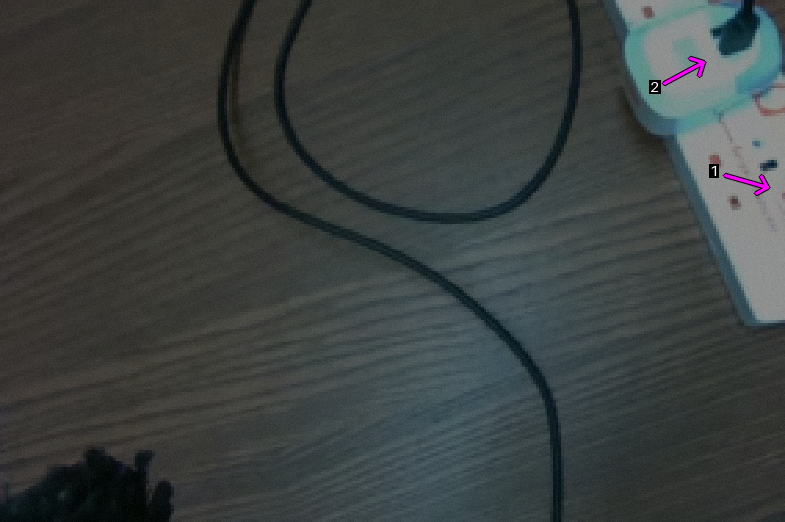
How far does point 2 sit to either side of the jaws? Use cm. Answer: Right: 10.1 cm.
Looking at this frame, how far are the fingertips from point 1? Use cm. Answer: 27.6 cm.
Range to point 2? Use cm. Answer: 30.6 cm.
